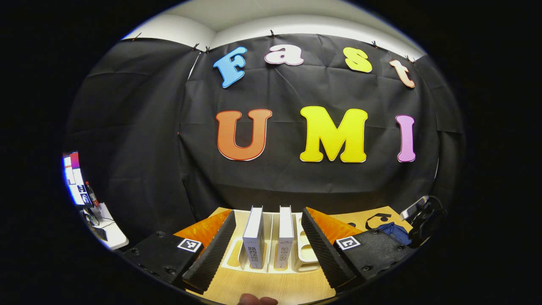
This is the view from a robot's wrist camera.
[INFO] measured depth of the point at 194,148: 66cm
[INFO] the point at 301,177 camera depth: 60cm
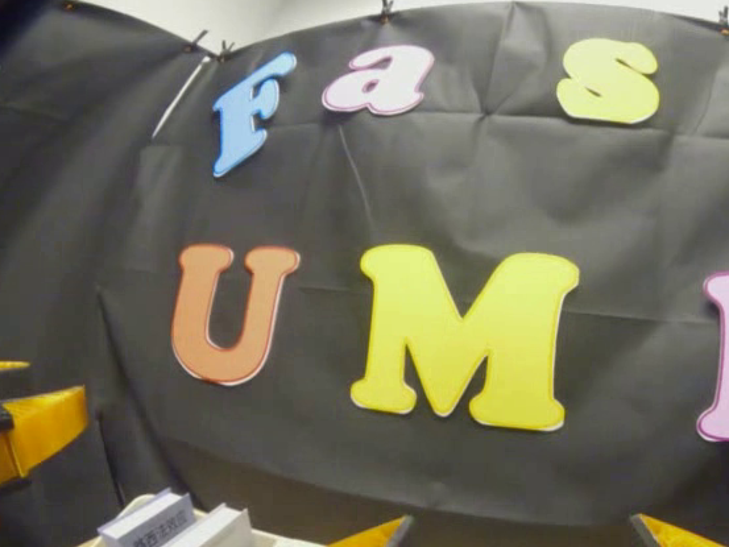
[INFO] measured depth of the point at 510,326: 63cm
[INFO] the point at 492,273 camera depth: 67cm
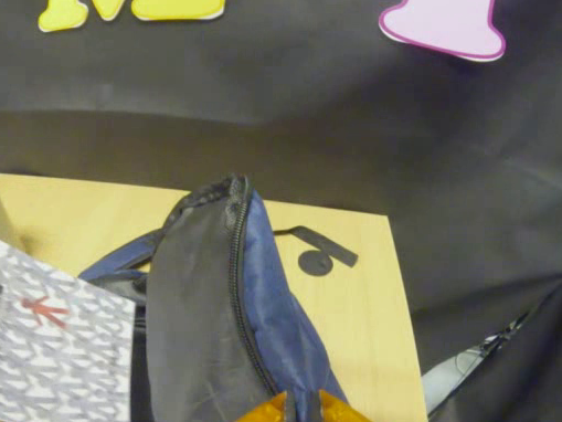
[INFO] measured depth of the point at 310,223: 65cm
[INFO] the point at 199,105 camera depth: 54cm
